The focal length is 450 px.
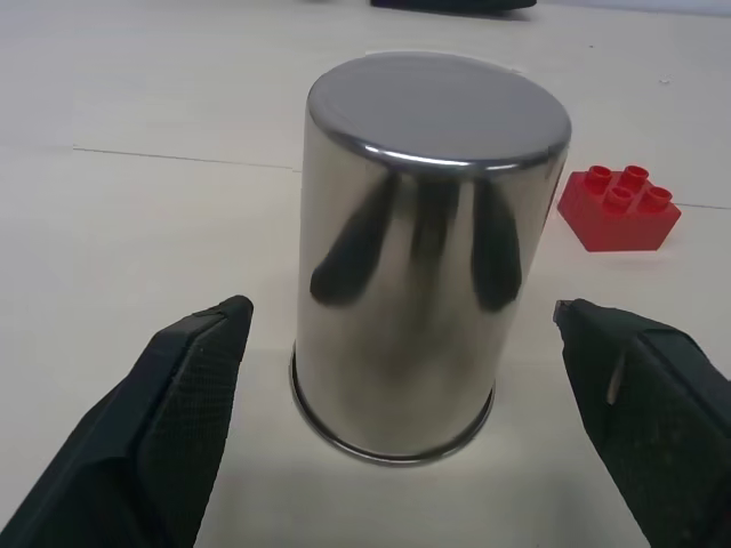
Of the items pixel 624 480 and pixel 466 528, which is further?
pixel 466 528

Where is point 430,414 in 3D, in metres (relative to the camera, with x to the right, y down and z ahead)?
(0.015, 0.032, 0.104)

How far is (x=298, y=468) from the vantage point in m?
0.108

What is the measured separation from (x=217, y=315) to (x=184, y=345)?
0.053ft

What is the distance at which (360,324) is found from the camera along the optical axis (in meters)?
0.090

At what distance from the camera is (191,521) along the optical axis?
0.225 ft

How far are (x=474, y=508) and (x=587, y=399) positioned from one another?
0.042m

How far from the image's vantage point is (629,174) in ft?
0.604

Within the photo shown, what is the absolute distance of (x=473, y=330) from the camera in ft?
0.301

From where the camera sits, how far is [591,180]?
186mm

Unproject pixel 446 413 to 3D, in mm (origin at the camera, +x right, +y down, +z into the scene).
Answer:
(19, 33, 106)

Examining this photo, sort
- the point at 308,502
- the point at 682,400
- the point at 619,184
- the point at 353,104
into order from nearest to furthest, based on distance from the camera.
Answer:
the point at 682,400 < the point at 353,104 < the point at 308,502 < the point at 619,184

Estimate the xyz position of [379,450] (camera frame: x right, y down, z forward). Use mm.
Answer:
(4, 44, 112)

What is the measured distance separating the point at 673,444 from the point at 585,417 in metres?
0.024

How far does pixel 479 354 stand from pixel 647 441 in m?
0.036

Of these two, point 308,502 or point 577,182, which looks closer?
point 308,502

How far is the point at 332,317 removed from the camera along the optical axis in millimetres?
93

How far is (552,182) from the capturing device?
8.2 cm

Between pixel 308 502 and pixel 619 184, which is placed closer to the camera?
pixel 308 502

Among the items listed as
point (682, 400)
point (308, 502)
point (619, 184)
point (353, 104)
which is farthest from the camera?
point (619, 184)

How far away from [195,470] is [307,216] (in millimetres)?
49

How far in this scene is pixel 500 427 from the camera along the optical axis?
0.395ft
